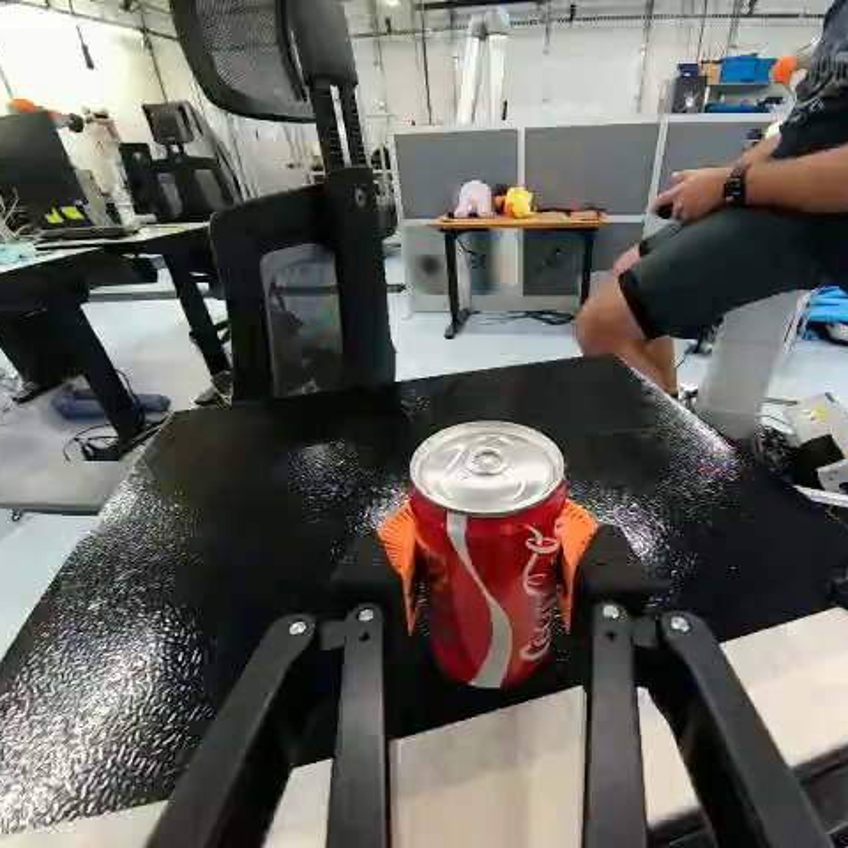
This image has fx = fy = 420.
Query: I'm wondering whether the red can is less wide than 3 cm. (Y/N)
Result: N
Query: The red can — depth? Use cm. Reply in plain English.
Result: That's 14.6 cm.
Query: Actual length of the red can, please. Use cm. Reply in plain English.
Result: It's about 10.9 cm long.
